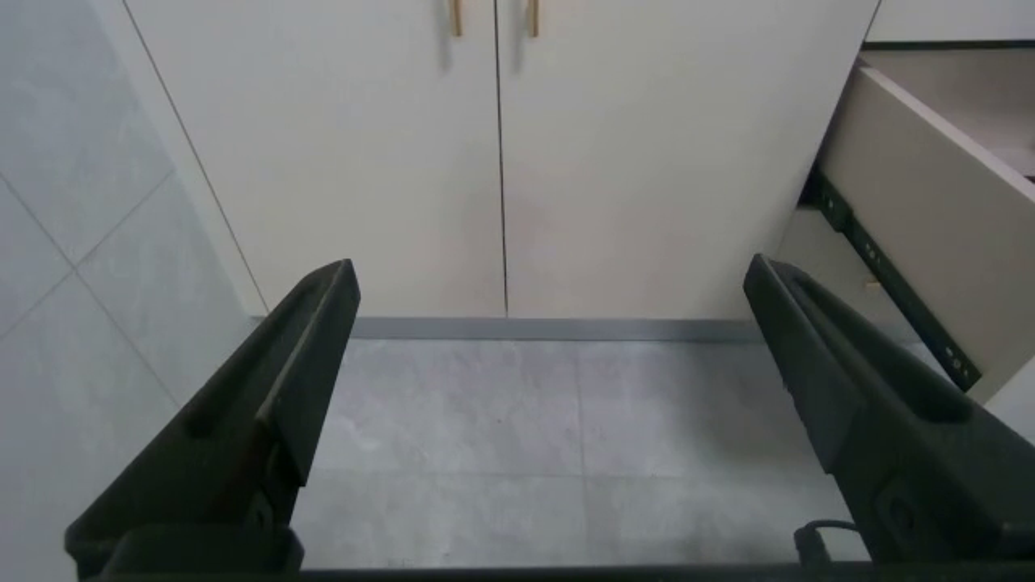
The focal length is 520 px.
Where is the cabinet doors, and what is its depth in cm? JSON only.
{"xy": [484, 131], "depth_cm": 67.6}
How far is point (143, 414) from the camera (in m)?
0.642
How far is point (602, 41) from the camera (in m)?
0.596
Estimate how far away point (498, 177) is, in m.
0.725
